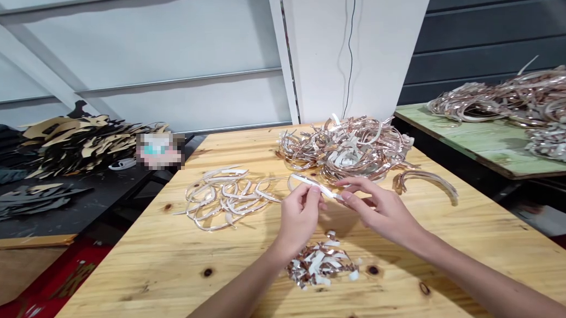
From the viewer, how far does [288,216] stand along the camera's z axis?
265 millimetres

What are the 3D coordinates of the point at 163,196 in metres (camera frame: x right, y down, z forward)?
(-0.325, 0.135, 0.501)

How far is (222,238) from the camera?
1.180ft

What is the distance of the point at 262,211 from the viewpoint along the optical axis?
15.69 inches

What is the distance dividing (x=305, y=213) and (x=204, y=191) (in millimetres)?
329

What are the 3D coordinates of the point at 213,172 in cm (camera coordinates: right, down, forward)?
(-20.8, 5.2, 54.2)

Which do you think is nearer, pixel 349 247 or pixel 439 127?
pixel 349 247

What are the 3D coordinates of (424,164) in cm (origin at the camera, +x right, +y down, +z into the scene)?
(39.0, 2.2, 45.3)

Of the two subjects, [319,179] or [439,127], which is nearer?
[319,179]

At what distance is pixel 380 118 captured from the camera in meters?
0.774

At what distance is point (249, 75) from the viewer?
71.5cm

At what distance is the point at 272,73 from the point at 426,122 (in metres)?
0.654

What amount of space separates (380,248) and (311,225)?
14.6 cm

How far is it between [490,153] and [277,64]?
0.767 meters

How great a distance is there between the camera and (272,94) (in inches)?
30.01

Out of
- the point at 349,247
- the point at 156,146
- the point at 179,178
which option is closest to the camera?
the point at 349,247

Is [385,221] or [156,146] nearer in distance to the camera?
[385,221]

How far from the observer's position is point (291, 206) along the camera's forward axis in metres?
0.270

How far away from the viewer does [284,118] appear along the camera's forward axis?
81.7 centimetres

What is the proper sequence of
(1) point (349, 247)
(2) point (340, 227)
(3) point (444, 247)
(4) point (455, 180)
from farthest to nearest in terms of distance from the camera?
(4) point (455, 180) → (2) point (340, 227) → (1) point (349, 247) → (3) point (444, 247)

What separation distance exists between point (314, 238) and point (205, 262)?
199mm

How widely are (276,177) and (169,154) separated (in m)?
0.423

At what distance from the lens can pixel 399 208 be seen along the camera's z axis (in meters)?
0.233
